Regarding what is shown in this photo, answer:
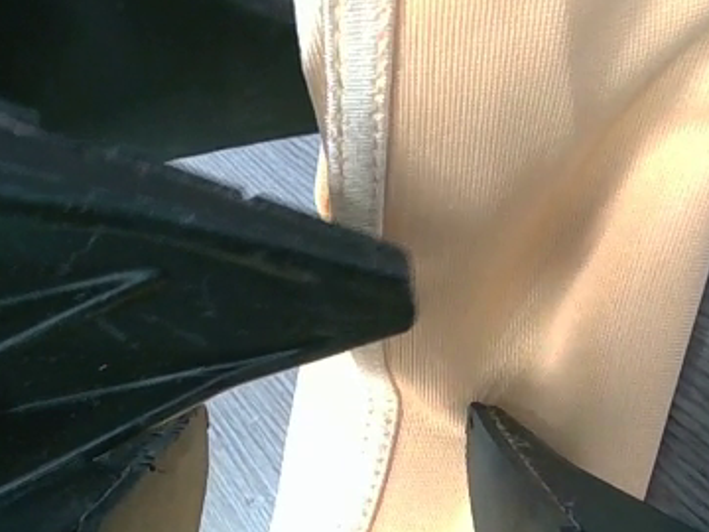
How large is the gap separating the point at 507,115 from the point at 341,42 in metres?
0.025

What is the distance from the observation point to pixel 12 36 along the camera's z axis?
12.2 cm

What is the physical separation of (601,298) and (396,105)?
0.156ft

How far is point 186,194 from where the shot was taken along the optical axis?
0.298 ft

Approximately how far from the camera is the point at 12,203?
0.077 metres

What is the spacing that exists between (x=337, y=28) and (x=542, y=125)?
3.1cm

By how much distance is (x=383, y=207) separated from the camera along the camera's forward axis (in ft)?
0.377

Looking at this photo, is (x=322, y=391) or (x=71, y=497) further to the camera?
(x=322, y=391)

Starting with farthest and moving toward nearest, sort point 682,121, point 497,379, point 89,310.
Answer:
point 497,379
point 682,121
point 89,310

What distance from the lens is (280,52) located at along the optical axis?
129 mm

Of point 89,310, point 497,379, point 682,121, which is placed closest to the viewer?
point 89,310

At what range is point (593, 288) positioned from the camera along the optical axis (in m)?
0.127

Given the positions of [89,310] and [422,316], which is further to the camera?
[422,316]

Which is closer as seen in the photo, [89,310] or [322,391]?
[89,310]

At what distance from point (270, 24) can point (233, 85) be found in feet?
0.042

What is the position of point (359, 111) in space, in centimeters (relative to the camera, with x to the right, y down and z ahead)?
(0.1, -2.1, 10.7)

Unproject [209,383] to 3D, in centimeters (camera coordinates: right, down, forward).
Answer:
(-2.0, 1.6, 10.5)

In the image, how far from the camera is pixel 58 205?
0.261 ft

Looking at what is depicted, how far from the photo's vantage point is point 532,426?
137mm

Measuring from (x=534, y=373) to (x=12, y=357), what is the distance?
0.278 feet

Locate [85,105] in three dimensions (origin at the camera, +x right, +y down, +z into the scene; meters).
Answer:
(-0.045, -0.027, 0.132)

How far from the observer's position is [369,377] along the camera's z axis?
14.2cm

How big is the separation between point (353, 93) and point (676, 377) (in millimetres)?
68
